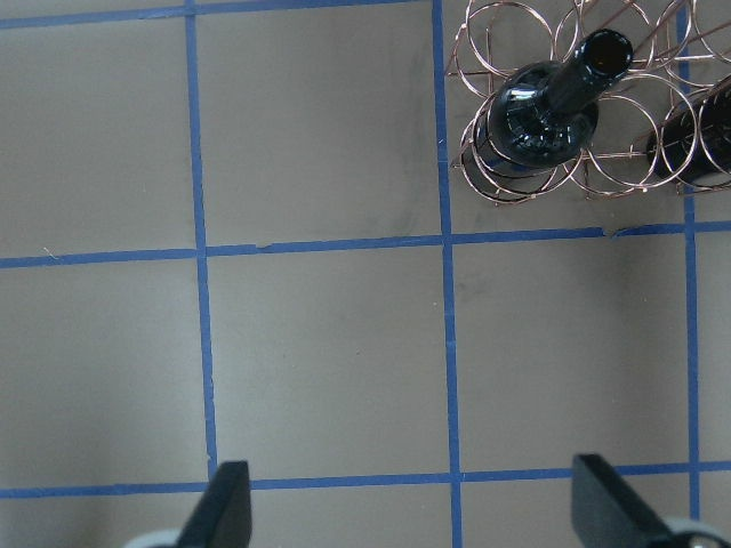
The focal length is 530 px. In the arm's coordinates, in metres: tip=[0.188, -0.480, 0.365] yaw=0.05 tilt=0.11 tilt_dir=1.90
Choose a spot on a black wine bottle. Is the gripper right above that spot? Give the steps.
Black wine bottle: at (544, 111)
Where the gripper would land: (393, 337)
Error right in the picture ≈ 0.096 m
Error up in the picture ≈ 0.162 m
Picture right, in the arm's axes = (cos(yaw), sin(yaw)) = (cos(0.05), sin(0.05)) = (0.999, 0.050)
Picture up, in the arm's axes = (-sin(yaw), cos(yaw)) = (-0.050, 0.999)
Move = error right × picture right + error up × picture up = 0.096 × (0.999, 0.050) + 0.162 × (-0.050, 0.999) = (0.088, 0.167) m
Goal = tip + move = (0.188, -0.480) + (0.088, 0.167) = (0.276, -0.313) m
Length of the move = √(0.088² + 0.167²) = 0.189 m
Lined up (within 0.02 m)? 0.189 ≥ 0.02, so no
